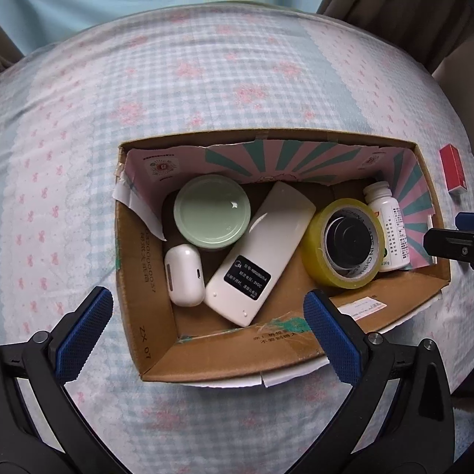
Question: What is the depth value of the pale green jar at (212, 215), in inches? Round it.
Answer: Maybe 8 in.

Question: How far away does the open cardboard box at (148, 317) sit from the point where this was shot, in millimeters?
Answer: About 166 mm.

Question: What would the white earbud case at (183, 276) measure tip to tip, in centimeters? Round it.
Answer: It's about 6 cm long.

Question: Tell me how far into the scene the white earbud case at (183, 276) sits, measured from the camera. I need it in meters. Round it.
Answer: 0.21 m from the camera.

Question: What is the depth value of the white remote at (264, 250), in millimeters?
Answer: I'd say 224 mm.

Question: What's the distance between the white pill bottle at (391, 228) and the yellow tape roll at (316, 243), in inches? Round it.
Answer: About 4 in apart.

